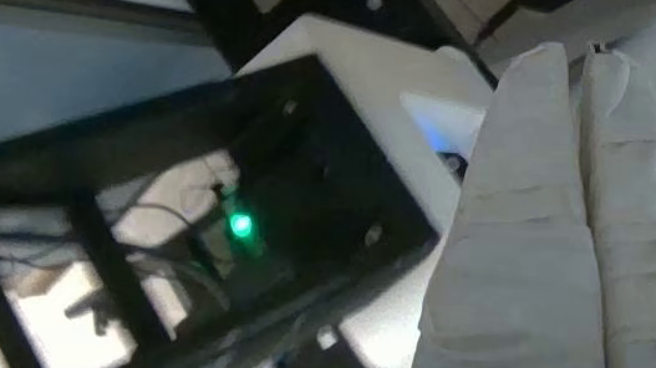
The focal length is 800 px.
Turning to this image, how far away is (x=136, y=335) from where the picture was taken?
0.257 meters

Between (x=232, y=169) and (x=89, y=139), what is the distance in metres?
0.060

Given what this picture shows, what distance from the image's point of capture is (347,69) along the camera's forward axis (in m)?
0.322

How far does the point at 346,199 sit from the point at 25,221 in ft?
0.336

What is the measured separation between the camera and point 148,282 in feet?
0.899

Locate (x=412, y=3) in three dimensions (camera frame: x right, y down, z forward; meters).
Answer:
(0.060, -0.128, 0.558)

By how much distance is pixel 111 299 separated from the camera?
267 millimetres

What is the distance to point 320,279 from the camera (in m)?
0.274

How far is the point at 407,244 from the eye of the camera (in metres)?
0.289

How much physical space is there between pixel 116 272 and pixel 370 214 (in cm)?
8.5

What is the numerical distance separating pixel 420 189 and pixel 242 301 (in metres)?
0.075

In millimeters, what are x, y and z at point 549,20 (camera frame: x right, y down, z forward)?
(271, -201, 946)

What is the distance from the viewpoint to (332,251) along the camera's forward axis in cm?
29.3

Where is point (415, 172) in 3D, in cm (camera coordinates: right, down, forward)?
(3.4, -0.5, 30.5)

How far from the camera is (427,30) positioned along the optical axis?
21.73 inches

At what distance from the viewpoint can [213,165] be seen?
1.026ft

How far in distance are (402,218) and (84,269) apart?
0.104 metres
